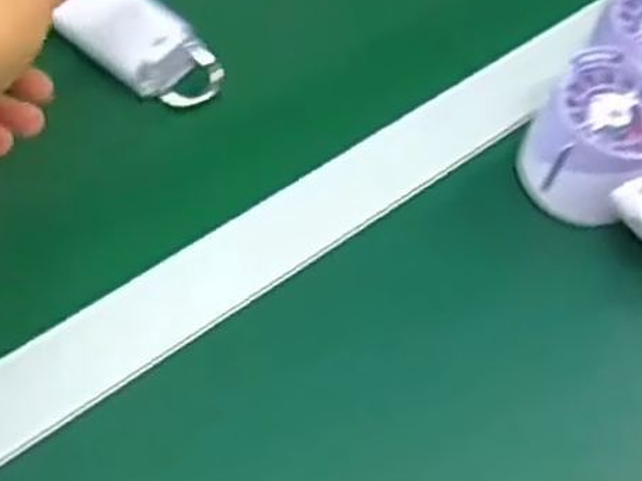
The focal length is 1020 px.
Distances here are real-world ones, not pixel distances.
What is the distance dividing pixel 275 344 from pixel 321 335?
0.088 ft

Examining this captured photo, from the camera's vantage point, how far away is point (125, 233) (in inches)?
24.53

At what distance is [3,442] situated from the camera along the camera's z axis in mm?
428

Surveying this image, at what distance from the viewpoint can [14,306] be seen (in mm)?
581

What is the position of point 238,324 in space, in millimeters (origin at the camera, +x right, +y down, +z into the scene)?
(-46, 47, 589)

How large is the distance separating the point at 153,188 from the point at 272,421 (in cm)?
15.9

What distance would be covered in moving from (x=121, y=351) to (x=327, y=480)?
18.1 cm

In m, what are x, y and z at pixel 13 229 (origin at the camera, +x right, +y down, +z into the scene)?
(-0.170, -0.007, 0.577)

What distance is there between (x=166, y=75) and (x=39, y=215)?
0.122m

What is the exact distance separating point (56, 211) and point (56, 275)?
1.47 inches

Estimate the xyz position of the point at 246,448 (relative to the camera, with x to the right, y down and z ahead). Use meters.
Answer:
(-0.041, 0.115, 0.590)

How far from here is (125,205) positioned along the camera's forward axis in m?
0.622

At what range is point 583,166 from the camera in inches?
17.80

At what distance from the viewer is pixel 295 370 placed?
58.7 centimetres

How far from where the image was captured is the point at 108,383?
445 mm

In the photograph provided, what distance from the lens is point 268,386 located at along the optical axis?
59.0 cm

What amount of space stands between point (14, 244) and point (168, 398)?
0.122 m

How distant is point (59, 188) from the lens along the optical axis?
591 mm
